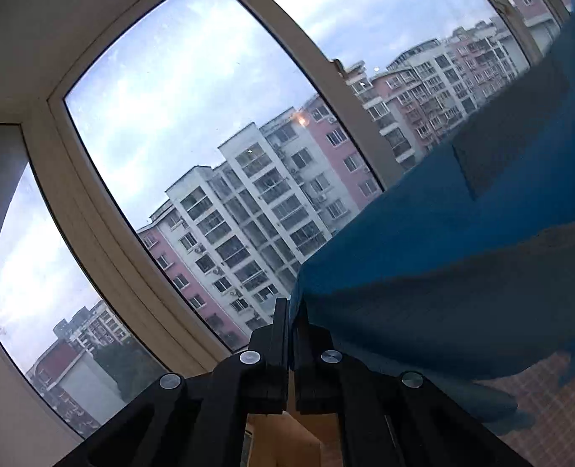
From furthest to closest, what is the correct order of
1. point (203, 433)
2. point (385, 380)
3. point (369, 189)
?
1. point (369, 189)
2. point (385, 380)
3. point (203, 433)

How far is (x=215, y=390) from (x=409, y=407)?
5.3 cm

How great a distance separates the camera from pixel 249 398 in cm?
6.4

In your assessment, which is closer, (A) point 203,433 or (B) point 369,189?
(A) point 203,433

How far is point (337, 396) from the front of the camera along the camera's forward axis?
64mm

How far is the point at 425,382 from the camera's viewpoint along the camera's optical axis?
6.0cm

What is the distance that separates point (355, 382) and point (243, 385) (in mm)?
33

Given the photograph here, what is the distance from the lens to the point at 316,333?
0.310 ft

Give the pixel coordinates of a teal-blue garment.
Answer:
(484, 241)

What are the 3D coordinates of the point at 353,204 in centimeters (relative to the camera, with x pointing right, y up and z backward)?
(17.6, 7.7, -66.7)

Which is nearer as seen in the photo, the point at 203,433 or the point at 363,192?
the point at 203,433

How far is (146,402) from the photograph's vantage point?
0.054 m

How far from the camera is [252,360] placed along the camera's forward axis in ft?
0.244

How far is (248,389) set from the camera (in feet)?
0.220

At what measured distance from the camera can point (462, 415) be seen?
0.145ft

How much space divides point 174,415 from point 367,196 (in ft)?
2.215

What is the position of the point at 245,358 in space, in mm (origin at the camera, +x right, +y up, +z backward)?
(-14, -40, -75)
